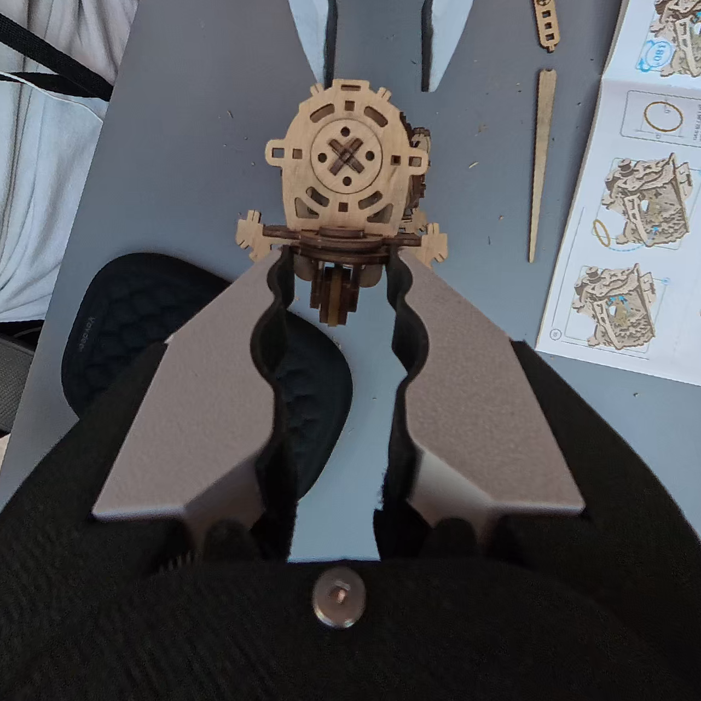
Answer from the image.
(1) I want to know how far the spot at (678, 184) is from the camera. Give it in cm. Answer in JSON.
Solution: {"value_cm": 22.0}
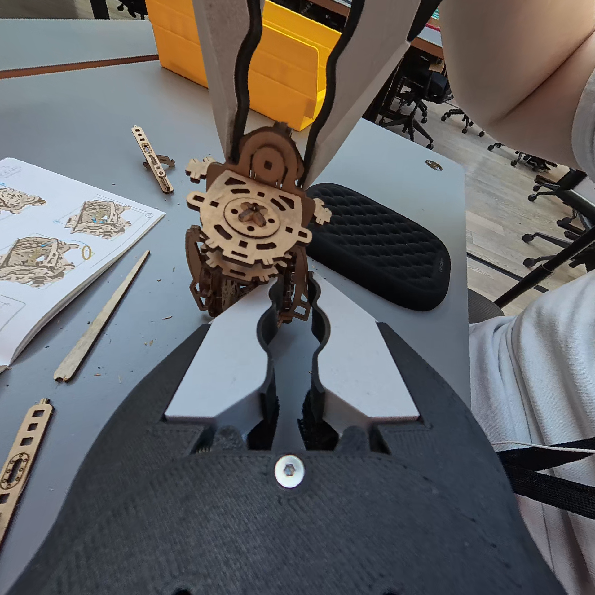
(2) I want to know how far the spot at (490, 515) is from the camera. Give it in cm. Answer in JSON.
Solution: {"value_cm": 4.7}
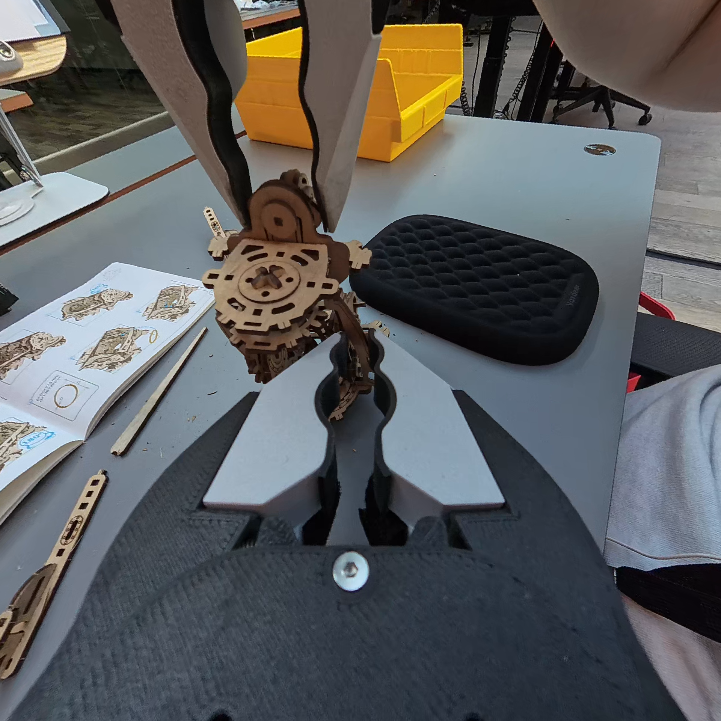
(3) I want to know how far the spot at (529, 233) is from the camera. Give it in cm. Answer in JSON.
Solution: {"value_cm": 29.0}
